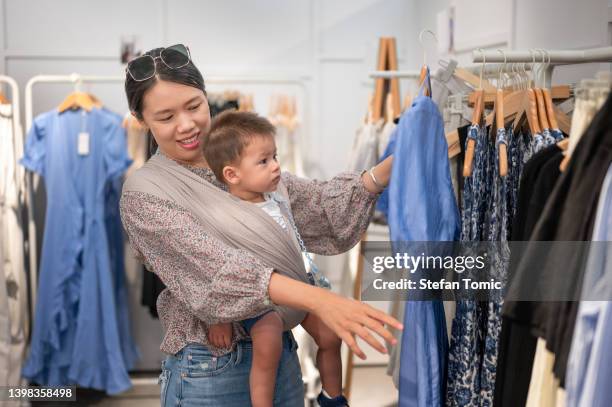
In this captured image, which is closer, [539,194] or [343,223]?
[539,194]

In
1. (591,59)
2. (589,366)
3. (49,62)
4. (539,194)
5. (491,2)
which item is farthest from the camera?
(49,62)

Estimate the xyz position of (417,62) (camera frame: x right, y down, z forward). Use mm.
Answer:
(649, -821, 3787)

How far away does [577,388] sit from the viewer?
0.96 m

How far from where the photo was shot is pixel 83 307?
9.80 ft

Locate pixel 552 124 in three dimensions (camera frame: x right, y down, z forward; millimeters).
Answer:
(533, -171, 1407)

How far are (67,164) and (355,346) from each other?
2327mm

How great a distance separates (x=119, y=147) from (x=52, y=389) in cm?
120

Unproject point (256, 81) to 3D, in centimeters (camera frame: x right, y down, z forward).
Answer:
(-25, -61, 325)

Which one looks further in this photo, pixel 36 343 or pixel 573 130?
pixel 36 343

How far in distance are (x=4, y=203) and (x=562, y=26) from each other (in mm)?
2347

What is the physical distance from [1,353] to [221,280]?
1.95 meters

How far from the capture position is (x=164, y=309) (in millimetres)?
1479

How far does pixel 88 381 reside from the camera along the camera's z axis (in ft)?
9.84

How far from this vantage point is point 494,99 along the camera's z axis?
161 centimetres

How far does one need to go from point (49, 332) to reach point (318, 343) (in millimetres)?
1868

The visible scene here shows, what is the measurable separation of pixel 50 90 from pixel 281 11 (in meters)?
1.35

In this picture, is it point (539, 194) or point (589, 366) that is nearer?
point (589, 366)

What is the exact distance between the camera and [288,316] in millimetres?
1433

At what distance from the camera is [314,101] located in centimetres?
379

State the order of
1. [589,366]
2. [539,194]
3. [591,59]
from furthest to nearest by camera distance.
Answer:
[591,59], [539,194], [589,366]

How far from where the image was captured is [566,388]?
3.17ft

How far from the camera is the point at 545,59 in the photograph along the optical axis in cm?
151
